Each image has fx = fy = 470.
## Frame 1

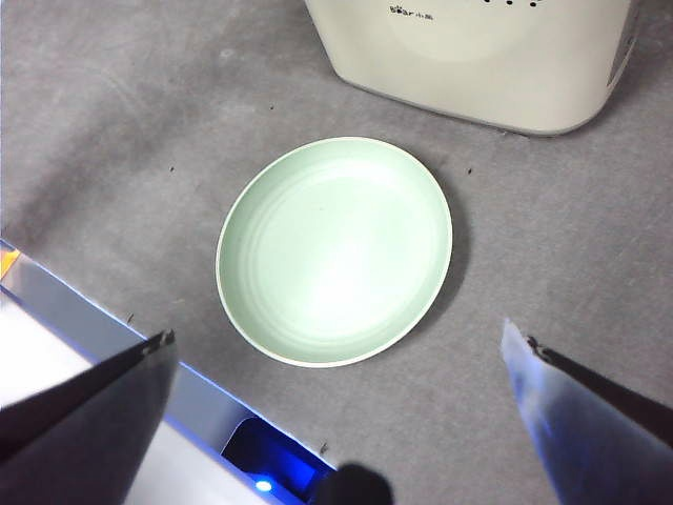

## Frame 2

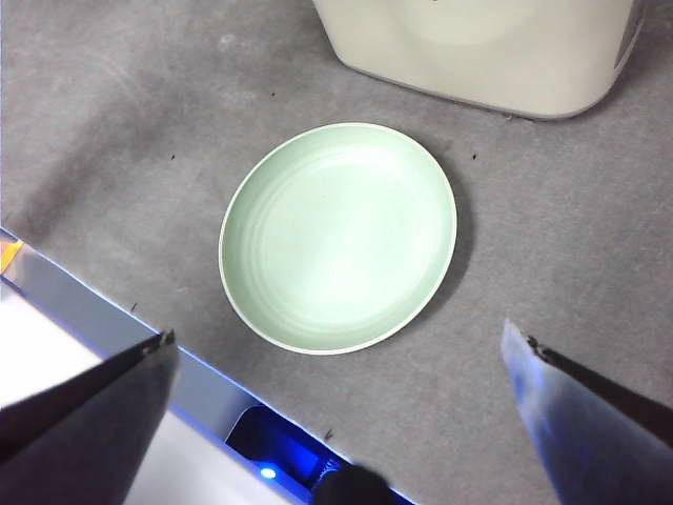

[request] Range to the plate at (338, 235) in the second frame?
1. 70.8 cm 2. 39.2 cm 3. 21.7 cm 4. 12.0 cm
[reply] 2
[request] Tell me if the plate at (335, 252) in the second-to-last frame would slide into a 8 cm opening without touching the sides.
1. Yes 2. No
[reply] 2
